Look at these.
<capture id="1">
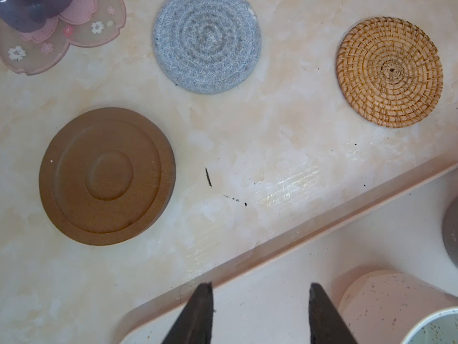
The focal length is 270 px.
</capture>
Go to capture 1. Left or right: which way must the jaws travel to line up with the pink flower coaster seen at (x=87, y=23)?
Left
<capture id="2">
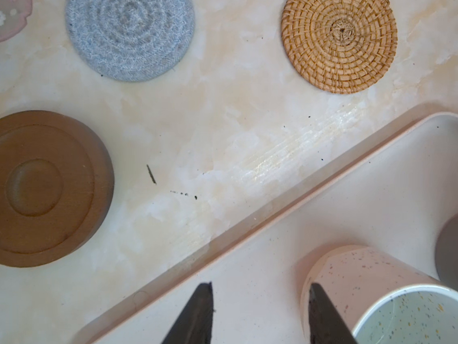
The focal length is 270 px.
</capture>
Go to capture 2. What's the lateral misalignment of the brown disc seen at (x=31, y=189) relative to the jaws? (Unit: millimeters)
Left: 172 mm
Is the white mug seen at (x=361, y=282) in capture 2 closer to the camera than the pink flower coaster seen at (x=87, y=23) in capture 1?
Yep
